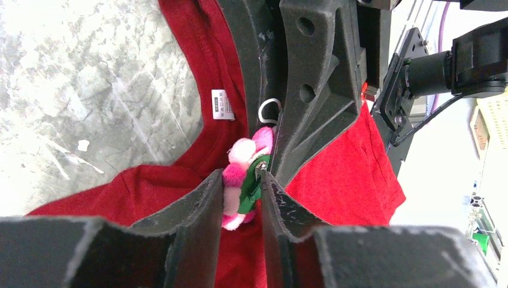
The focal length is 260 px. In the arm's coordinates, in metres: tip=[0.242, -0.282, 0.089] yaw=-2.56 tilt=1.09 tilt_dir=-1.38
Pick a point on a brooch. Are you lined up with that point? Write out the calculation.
Brooch: pixel (243, 155)
Where the gripper would land if lowered straight down: (242, 176)
Gap right in the image: about -0.006 m
Gap up in the image: about 0.010 m
Image right, in the arm's axes = (cos(yaw), sin(yaw)) = (cos(-2.56), sin(-2.56)) = (-0.836, -0.549)
Image up, in the arm's axes = (-sin(yaw), cos(yaw)) = (0.549, -0.836)
Move = gap right * image right + gap up * image up = -0.006 * (-0.836, -0.549) + 0.010 * (0.549, -0.836) = (0.011, -0.005) m
Goal = tip + move = (0.242, -0.282) + (0.011, -0.005) = (0.253, -0.287) m
Distance to move = sqrt(0.011^2 + (-0.005)^2) = 0.012 m
Lined up (within 0.02 m)? 0.012 < 0.02, so yes
